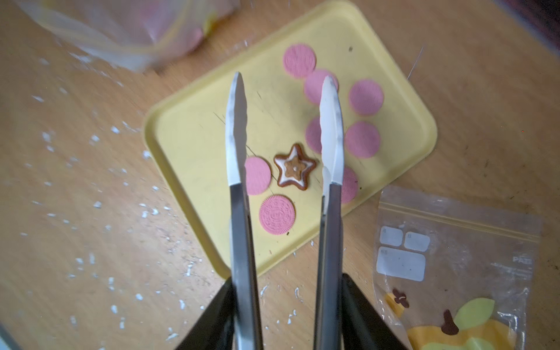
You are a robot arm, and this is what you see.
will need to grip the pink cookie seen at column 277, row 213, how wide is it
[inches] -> approx. 1.6 in
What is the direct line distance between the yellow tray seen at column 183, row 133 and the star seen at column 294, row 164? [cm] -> approx. 14.1 cm
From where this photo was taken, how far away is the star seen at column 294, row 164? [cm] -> approx. 22.2 cm
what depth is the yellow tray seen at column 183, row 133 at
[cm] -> approx. 24.1 cm
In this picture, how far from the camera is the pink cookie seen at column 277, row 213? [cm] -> approx. 22.9 cm
